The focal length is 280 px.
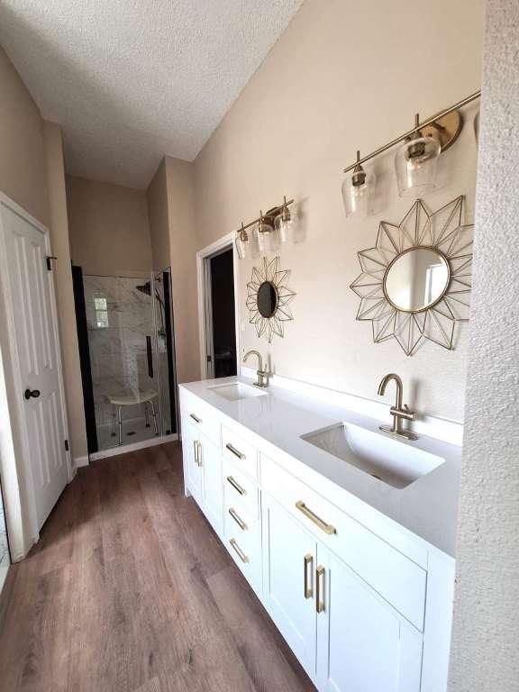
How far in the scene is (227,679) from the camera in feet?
3.49

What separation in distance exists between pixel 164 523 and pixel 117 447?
1.33 meters

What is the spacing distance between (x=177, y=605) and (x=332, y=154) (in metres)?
2.29

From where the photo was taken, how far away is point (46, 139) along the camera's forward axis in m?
2.30

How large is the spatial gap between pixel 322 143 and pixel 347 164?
0.23 m

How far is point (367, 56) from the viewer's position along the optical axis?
1.20m

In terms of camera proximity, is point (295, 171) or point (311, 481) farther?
point (295, 171)

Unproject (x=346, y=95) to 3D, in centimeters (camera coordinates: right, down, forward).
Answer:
(40, -115, 130)

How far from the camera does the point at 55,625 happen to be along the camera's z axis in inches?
49.6

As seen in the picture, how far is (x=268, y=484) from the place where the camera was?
112cm

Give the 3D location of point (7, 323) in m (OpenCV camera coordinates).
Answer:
(-1.38, -0.12, 1.56)

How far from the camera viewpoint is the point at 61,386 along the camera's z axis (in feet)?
7.75

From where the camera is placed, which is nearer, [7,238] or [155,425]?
[7,238]

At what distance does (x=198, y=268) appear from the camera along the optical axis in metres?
2.96

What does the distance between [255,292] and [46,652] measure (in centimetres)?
209

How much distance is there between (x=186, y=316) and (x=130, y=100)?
175 cm

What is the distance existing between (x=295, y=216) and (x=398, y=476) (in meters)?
1.40

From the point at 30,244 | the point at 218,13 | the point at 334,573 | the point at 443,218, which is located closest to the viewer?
the point at 334,573

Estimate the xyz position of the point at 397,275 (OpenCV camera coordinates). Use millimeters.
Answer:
(565, -289, 1162)

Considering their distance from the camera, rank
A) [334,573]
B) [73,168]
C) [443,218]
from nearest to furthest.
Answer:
[334,573], [443,218], [73,168]

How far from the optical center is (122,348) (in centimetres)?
333

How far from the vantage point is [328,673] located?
0.91 m

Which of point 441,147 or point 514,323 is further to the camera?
point 441,147
